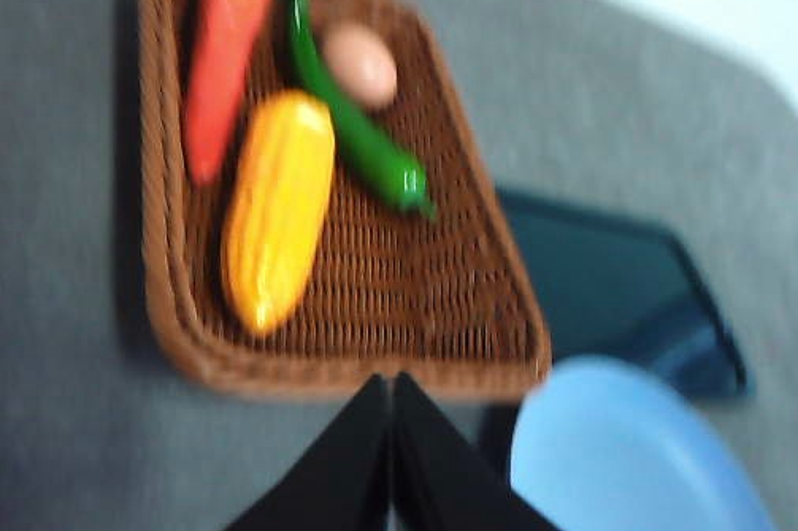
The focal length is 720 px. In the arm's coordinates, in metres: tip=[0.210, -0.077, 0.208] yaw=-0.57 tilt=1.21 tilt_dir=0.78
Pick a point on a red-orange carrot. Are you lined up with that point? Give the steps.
Red-orange carrot: pixel (222, 59)
Going straight down, the gripper lands: below the picture
Offset right in the picture: about -0.029 m
Offset up in the picture: about 0.259 m
Picture right, in the arm's axes = (cos(yaw), sin(yaw)) = (cos(-0.57), sin(-0.57)) = (0.842, -0.540)
Picture up, in the arm's axes = (-sin(yaw), cos(yaw)) = (0.540, 0.842)
Move = offset right * picture right + offset up * picture up = -0.029 * (0.842, -0.540) + 0.259 * (0.540, 0.842) = (0.115, 0.234) m
New position = tip + move = (0.210, -0.077) + (0.115, 0.234) = (0.325, 0.157) m
Distance to move = sqrt(0.115^2 + 0.234^2) = 0.261 m
Lined up (within 0.02 m)? 0.261 >= 0.02, so no
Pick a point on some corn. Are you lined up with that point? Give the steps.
Corn: pixel (278, 213)
Going straight down, the gripper lands: below the picture
Offset right in the picture: about 0.013 m
Offset up in the picture: about 0.167 m
Picture right, in the arm's axes = (cos(yaw), sin(yaw)) = (cos(-0.57), sin(-0.57)) = (0.842, -0.540)
Picture up, in the arm's axes = (-sin(yaw), cos(yaw)) = (0.540, 0.842)
Move = offset right * picture right + offset up * picture up = 0.013 * (0.842, -0.540) + 0.167 * (0.540, 0.842) = (0.101, 0.134) m
New position = tip + move = (0.210, -0.077) + (0.101, 0.134) = (0.311, 0.057) m
Distance to move = sqrt(0.101^2 + 0.134^2) = 0.168 m
Lined up (within 0.02 m)? 0.168 >= 0.02, so no
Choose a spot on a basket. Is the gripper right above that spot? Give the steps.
Basket: pixel (459, 298)
Going straight down, the gripper lands: below the picture
Offset right in the picture: about 0.127 m
Offset up in the picture: about 0.181 m
Picture right, in the arm's axes = (cos(yaw), sin(yaw)) = (cos(-0.57), sin(-0.57)) = (0.842, -0.540)
Picture up, in the arm's axes = (-sin(yaw), cos(yaw)) = (0.540, 0.842)
Move = offset right * picture right + offset up * picture up = 0.127 * (0.842, -0.540) + 0.181 * (0.540, 0.842) = (0.205, 0.084) m
New position = tip + move = (0.210, -0.077) + (0.205, 0.084) = (0.415, 0.007) m
Distance to move = sqrt(0.205^2 + 0.084^2) = 0.222 m
Lined up (within 0.02 m)? 0.222 >= 0.02, so no
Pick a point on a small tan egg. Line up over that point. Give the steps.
Small tan egg: pixel (359, 65)
Going straight down, the gripper lands: below the picture
Offset right in the picture: about 0.050 m
Offset up in the picture: about 0.322 m
Picture right, in the arm's axes = (cos(yaw), sin(yaw)) = (cos(-0.57), sin(-0.57)) = (0.842, -0.540)
Picture up, in the arm's axes = (-sin(yaw), cos(yaw)) = (0.540, 0.842)
Move = offset right * picture right + offset up * picture up = 0.050 * (0.842, -0.540) + 0.322 * (0.540, 0.842) = (0.216, 0.244) m
New position = tip + move = (0.210, -0.077) + (0.216, 0.244) = (0.426, 0.167) m
Distance to move = sqrt(0.216^2 + 0.244^2) = 0.326 m
Already lined up (within 0.02 m)? 0.326 >= 0.02, so no
